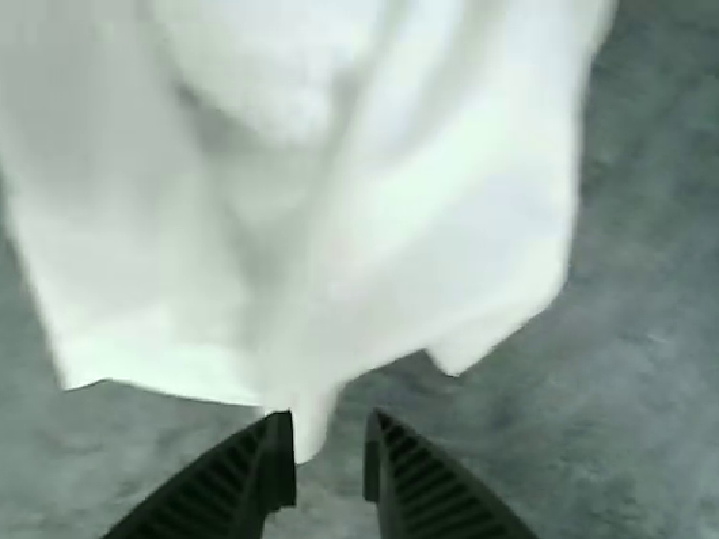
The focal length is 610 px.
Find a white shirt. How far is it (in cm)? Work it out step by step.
Position in the image: (303, 204)
Opposite edges: (10, 231), (573, 231)
Apparent size = 573 - 10 = 563 px
Physical size ≈ 17.7 cm
Depth = focal length · physical size / apparent size = 610 · 17.7 / 563 = 19.2 cm
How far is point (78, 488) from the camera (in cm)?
23.1
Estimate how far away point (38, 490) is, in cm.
23.2
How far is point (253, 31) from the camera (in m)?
0.171
